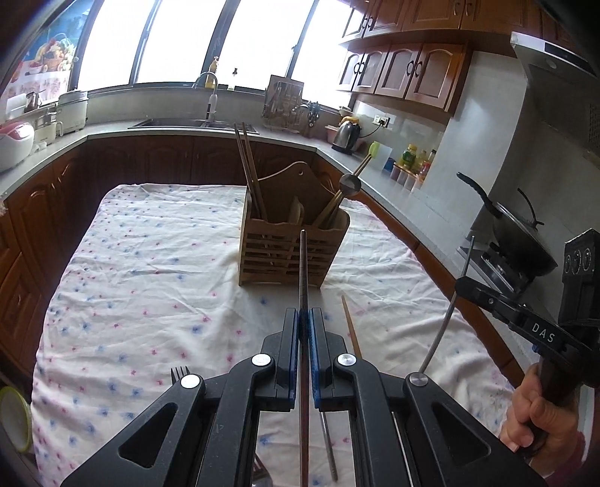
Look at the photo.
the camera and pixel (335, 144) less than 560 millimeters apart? Nope
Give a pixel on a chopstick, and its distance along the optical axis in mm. (304, 270), 140 millimeters
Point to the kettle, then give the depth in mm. (347, 137), 1340 millimeters
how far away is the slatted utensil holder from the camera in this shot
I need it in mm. 331
